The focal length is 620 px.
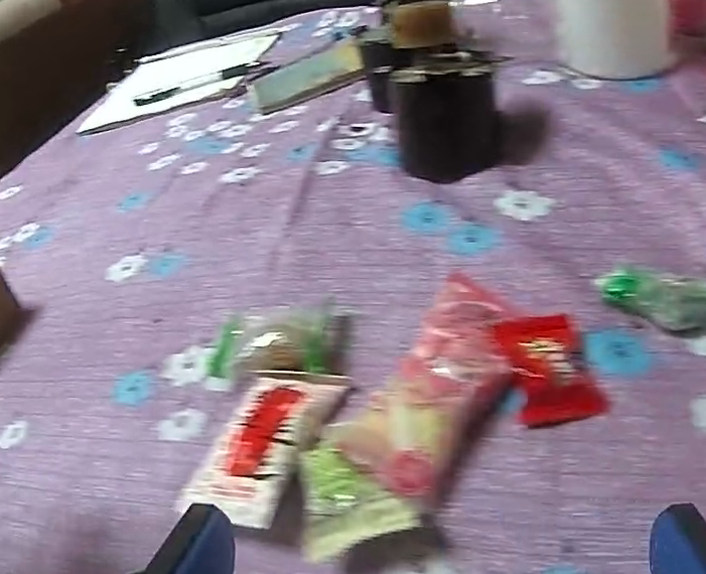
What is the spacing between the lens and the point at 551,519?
6.60 inches

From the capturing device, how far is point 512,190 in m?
0.302

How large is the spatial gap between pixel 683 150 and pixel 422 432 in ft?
0.680

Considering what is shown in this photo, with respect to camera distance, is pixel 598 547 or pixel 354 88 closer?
pixel 598 547

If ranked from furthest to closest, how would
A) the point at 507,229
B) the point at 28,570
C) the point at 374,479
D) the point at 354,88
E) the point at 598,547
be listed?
the point at 354,88 > the point at 507,229 > the point at 28,570 > the point at 374,479 > the point at 598,547

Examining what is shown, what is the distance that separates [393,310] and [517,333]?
63mm

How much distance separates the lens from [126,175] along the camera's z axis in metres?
0.470

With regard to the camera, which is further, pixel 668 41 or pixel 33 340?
pixel 668 41

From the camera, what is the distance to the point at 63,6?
146.8 cm

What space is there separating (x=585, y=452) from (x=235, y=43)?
0.635m

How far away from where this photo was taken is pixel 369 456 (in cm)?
18.3

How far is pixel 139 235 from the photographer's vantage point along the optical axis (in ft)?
1.228

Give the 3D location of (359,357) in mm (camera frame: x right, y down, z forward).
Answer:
(2, 28, 244)

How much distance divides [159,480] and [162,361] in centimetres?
6.9

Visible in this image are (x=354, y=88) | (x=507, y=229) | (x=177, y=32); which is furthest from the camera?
(x=177, y=32)

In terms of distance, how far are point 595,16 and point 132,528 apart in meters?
0.392

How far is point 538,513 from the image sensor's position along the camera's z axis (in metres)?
0.171

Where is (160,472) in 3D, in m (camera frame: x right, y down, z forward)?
(-0.077, 0.070, 0.226)

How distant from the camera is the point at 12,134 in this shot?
1.378m

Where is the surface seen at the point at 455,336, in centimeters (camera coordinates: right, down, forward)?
(3.6, 1.8, 21.6)

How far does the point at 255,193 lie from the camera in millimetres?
365

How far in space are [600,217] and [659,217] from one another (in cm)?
2.8

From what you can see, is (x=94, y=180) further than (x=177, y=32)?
No
